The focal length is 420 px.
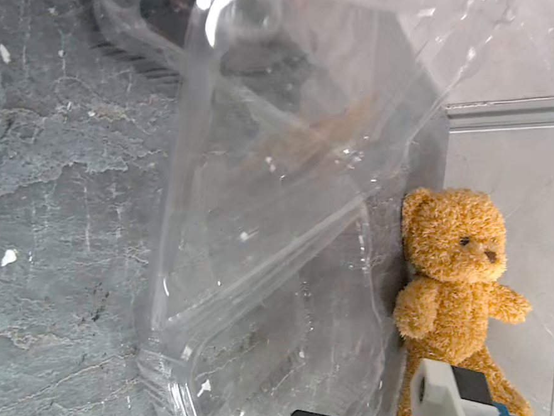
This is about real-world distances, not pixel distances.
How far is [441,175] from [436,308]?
9.73 inches

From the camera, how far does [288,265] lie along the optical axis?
31.6cm

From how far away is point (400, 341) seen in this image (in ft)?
1.763

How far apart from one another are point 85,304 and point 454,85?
623 millimetres

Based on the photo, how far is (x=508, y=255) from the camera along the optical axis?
0.663m

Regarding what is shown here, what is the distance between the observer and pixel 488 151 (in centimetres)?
71.0

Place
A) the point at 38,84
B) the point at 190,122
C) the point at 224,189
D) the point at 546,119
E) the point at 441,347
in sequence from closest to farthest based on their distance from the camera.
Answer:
the point at 38,84, the point at 190,122, the point at 224,189, the point at 441,347, the point at 546,119

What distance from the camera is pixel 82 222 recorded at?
0.184 meters

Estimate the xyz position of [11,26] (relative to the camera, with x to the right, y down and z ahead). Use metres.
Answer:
(-0.096, -0.061, 0.162)

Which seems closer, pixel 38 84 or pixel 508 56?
pixel 38 84

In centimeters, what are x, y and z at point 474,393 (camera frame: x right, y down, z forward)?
(11.4, 10.1, 23.3)

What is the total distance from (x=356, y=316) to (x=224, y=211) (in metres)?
0.225

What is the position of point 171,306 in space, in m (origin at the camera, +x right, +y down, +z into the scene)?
(-0.056, 0.050, 0.224)

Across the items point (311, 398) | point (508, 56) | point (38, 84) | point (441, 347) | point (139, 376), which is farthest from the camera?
point (508, 56)

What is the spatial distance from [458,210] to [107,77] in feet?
1.373

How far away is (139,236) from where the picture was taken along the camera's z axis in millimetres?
207

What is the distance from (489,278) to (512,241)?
230mm

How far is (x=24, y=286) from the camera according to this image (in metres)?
0.164

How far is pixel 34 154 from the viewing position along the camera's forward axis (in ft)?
0.552

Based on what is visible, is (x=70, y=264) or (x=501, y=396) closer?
(x=70, y=264)

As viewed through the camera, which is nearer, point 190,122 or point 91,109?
point 91,109

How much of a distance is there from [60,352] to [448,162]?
70.0 cm

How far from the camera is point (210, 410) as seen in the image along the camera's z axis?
0.250 meters
